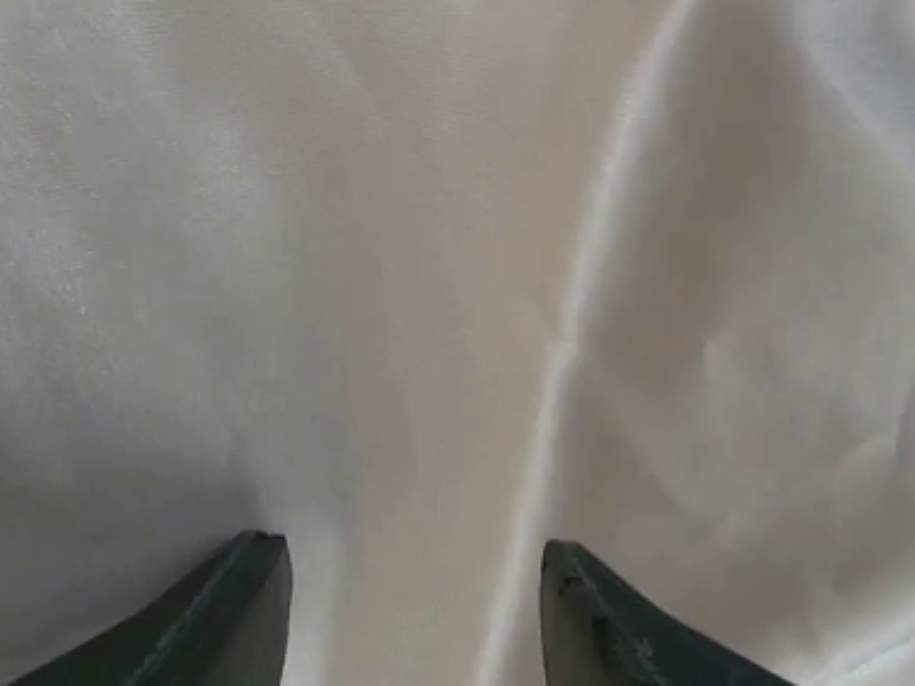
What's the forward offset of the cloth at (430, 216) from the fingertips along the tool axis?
roughly 45 mm
